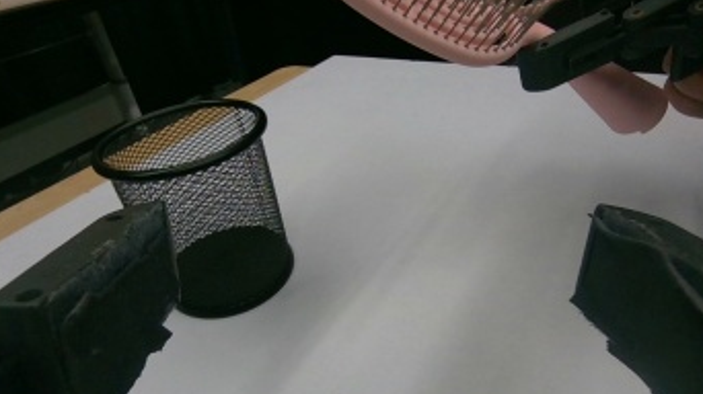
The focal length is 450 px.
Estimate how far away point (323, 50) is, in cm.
145.6
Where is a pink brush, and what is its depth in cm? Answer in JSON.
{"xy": [473, 29], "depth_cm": 17.7}
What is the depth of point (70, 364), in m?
0.064
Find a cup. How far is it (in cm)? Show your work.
Pixel: (231, 269)
Edges: (173, 108), (213, 316)
Size in pixels = √((213 − 173)² + (316 − 108)²) = 212 px
Physical size ≈ 12.3 cm
Distance = focal length × physical size ÷ size in pixels = 450 × 12.3 ÷ 212 = 26.1 cm
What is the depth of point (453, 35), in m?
0.173
